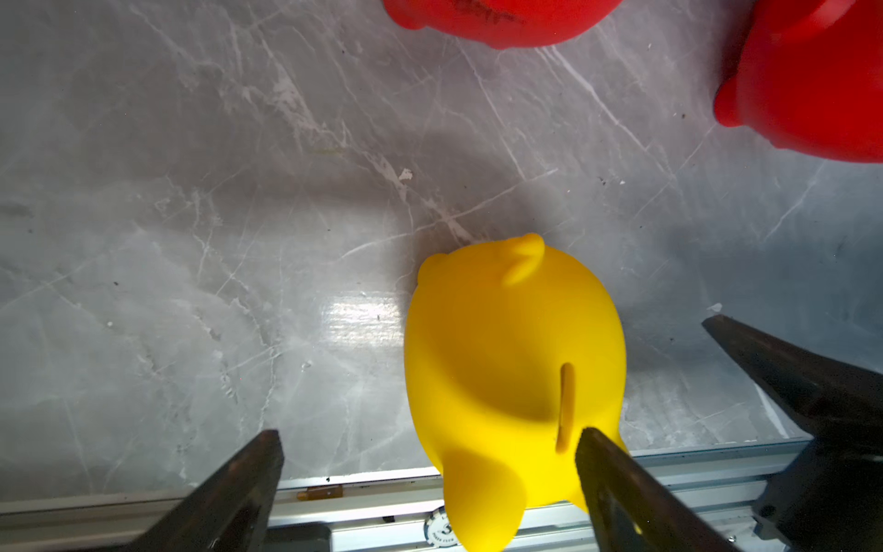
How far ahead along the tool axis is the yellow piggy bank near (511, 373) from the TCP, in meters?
The yellow piggy bank near (511, 373) lies ahead of the gripper tips, along the gripper axis, by 0.017 meters.
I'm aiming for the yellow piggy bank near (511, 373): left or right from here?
To reach the yellow piggy bank near (511, 373), the hand has to go right.
